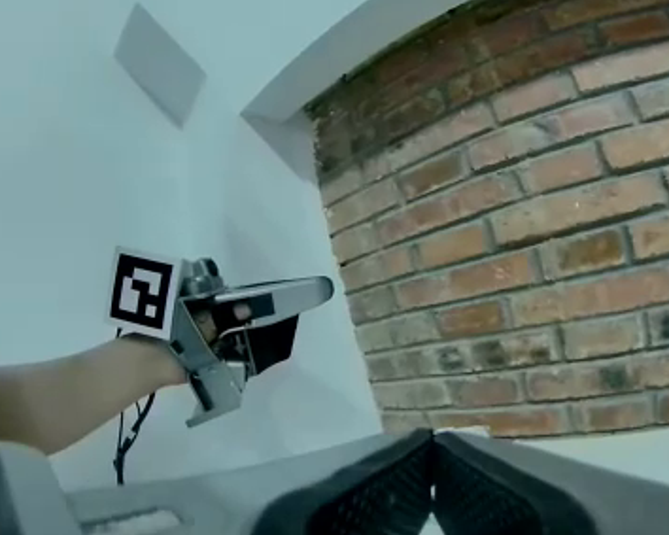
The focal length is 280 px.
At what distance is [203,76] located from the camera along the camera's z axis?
1.652 ft

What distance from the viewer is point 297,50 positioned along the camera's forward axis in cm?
41.4

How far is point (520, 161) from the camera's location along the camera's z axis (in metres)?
0.330

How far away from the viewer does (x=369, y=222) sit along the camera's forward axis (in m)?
0.516

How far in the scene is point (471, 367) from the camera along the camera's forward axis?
39.1 centimetres

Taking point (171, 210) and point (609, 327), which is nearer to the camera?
point (609, 327)

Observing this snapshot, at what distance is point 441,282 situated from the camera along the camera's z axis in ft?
1.388

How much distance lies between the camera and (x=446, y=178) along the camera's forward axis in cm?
40.9

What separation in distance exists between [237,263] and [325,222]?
0.202m

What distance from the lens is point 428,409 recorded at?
452mm

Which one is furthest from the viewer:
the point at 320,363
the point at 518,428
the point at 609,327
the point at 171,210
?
the point at 171,210

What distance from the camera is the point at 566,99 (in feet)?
0.908

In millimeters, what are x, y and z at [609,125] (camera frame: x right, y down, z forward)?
(333, -200, 240)

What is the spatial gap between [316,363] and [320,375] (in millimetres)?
21

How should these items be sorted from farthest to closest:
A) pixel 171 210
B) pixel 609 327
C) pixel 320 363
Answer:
1. pixel 171 210
2. pixel 320 363
3. pixel 609 327

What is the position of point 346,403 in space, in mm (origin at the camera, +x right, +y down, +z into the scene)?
(13, 253, 506)

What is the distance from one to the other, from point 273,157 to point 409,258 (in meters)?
0.324

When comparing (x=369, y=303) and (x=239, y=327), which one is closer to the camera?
(x=239, y=327)

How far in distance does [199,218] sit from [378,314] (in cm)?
36.4

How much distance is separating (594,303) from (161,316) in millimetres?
466

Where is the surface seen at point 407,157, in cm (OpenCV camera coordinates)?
(11.4, -18.6, 45.7)

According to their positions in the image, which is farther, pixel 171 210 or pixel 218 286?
pixel 171 210

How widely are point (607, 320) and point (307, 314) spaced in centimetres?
47.3
